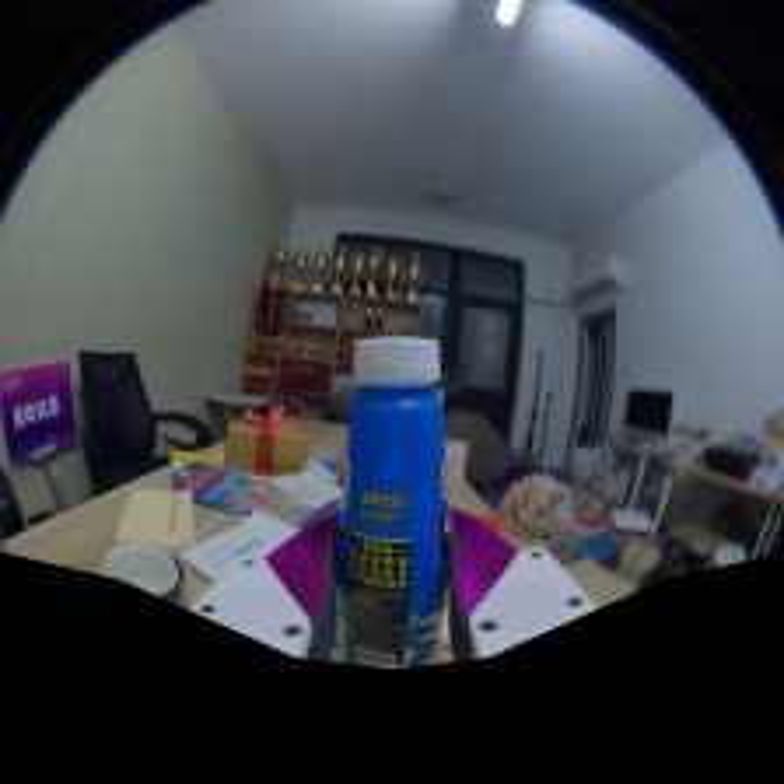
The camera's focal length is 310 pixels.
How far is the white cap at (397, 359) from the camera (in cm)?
10.1
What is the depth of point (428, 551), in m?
0.10
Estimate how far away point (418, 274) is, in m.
3.15
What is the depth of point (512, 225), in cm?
317.3
